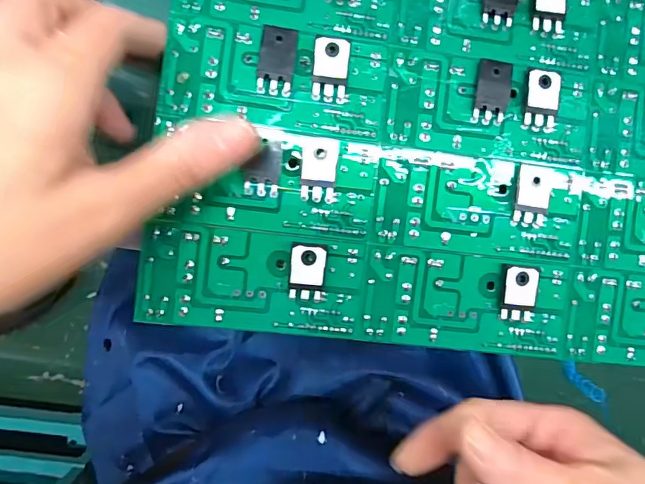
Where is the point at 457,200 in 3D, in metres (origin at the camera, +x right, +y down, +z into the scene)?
(0.061, -0.019, 0.208)

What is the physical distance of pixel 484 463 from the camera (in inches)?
7.27

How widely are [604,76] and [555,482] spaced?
0.176 m

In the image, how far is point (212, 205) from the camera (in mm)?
208

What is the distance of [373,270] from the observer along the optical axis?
0.211 metres

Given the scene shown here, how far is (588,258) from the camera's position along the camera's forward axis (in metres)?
0.210

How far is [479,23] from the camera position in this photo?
204 mm

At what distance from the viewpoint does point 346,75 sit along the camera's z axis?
200 mm

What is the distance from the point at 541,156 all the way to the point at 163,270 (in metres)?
0.174

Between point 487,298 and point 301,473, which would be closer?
point 487,298

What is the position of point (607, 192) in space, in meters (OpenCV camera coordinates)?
(0.132, -0.023, 0.208)

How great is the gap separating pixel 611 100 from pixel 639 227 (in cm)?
6.1

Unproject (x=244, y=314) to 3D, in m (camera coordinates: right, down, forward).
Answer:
(-0.033, 0.031, 0.214)

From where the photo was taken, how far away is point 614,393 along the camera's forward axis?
106.9cm

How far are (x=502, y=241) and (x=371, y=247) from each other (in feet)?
0.197

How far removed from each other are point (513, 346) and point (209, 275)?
0.140m

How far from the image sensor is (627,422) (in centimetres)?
105.6

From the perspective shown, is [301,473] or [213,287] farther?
[301,473]

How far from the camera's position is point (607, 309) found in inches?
8.39

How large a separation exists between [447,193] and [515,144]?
0.039 metres
